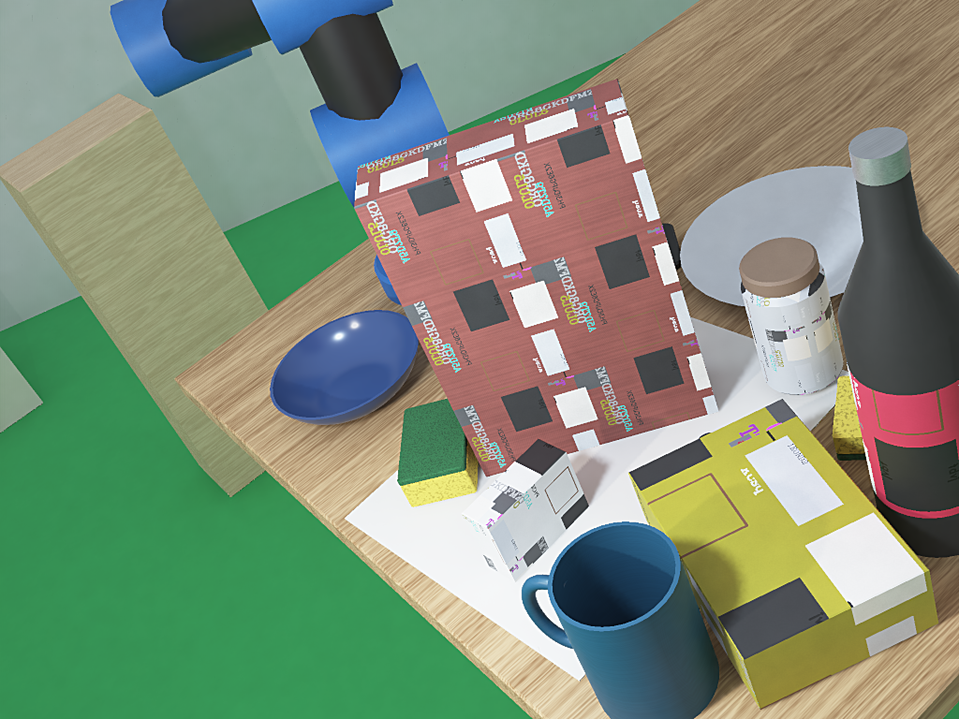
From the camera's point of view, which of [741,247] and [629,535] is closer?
[629,535]

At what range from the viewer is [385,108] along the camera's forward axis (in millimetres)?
1108

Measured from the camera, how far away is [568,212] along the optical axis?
2.743ft

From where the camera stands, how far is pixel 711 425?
94.9 cm

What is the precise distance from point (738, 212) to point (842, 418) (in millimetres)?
321

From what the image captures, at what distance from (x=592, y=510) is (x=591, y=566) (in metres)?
0.151

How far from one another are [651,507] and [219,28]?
0.646 metres

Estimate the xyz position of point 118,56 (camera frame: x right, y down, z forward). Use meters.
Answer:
(-0.955, -0.802, 3.163)

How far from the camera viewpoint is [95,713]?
222.0 centimetres

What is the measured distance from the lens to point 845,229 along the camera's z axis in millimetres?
1072

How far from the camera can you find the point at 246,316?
243.0 cm

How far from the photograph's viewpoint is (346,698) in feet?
6.705

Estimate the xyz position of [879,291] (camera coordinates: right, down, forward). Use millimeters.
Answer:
(225, -38, 673)

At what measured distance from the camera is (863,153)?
2.077 ft

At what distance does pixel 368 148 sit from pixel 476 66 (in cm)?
238.8

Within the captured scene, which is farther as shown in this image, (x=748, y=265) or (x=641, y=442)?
(x=641, y=442)

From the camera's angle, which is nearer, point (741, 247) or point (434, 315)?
point (434, 315)
